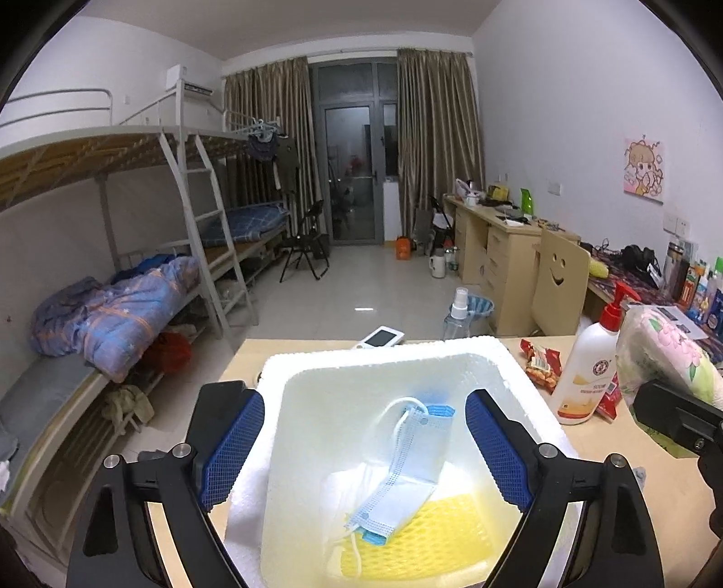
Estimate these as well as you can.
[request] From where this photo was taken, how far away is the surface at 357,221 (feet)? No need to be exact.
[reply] 12
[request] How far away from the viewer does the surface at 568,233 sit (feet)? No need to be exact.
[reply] 5
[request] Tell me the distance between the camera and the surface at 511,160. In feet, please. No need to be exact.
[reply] 7
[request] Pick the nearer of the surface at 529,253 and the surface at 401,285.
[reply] surface at 529,253
